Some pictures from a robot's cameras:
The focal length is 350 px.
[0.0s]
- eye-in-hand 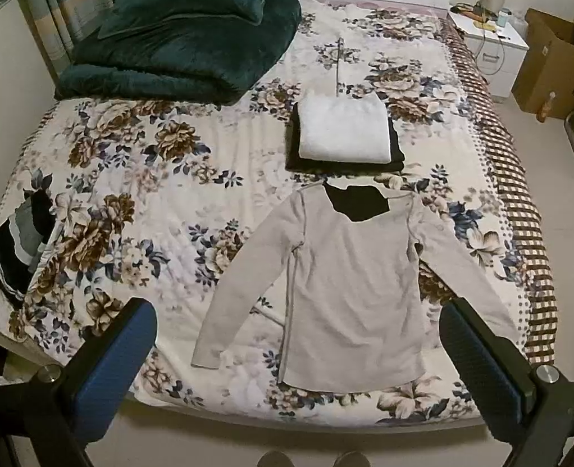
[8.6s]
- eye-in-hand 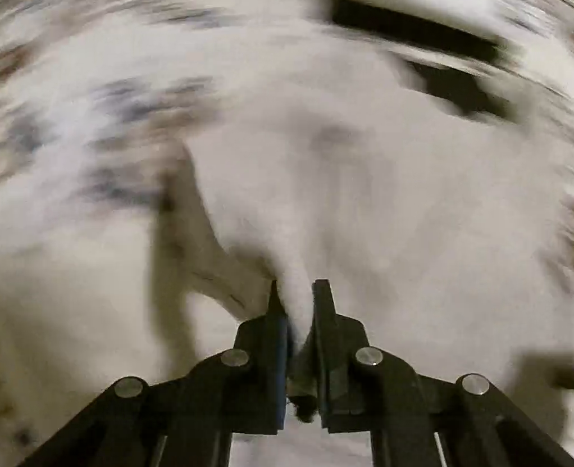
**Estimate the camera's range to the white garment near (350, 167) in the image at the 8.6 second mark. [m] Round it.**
about 0.31 m

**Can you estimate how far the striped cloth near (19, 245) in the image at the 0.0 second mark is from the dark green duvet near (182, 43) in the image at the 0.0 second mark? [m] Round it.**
about 0.79 m

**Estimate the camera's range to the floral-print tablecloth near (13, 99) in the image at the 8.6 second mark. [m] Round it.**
about 0.32 m

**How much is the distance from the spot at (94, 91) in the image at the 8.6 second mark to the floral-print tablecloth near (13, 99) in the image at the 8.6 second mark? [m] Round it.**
about 0.13 m

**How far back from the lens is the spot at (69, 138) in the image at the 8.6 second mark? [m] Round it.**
about 0.30 m

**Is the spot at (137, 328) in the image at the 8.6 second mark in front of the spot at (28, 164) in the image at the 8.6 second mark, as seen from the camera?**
yes

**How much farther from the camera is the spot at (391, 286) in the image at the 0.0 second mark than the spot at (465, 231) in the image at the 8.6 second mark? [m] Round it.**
0.41 m

